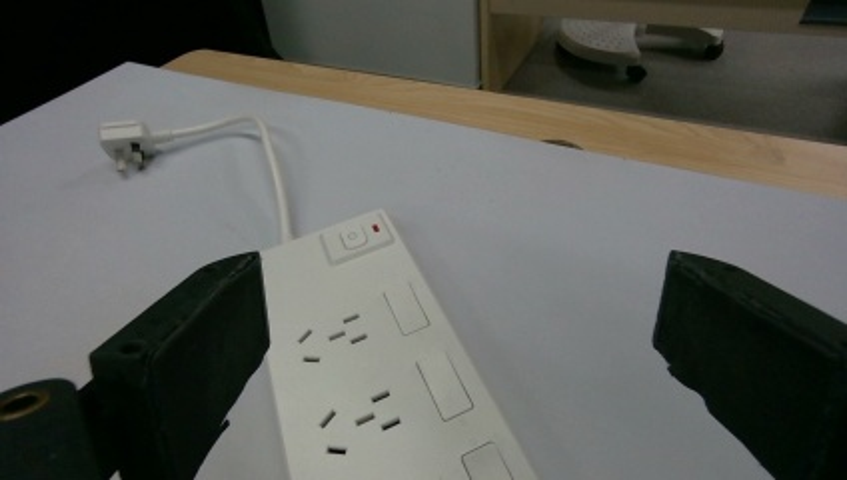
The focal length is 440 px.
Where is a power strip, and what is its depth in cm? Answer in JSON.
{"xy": [390, 415], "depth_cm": 17.5}
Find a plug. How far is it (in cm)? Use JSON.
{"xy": [128, 143], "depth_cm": 35.8}
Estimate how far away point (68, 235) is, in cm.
32.0
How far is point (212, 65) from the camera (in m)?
0.56
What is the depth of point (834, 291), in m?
0.22
